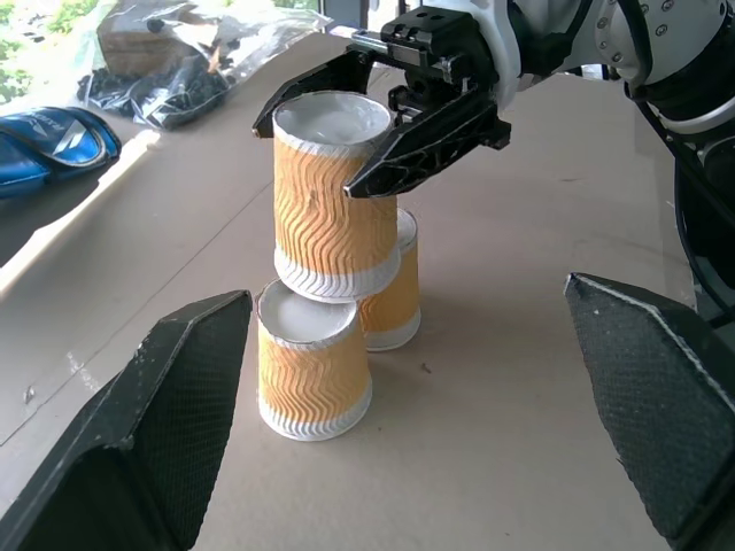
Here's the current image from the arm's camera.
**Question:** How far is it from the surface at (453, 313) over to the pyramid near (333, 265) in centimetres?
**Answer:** 14.9 centimetres

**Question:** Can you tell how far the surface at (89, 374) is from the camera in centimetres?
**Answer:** 29.5 centimetres

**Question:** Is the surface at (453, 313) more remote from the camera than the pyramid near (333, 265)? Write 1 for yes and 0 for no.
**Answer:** 1

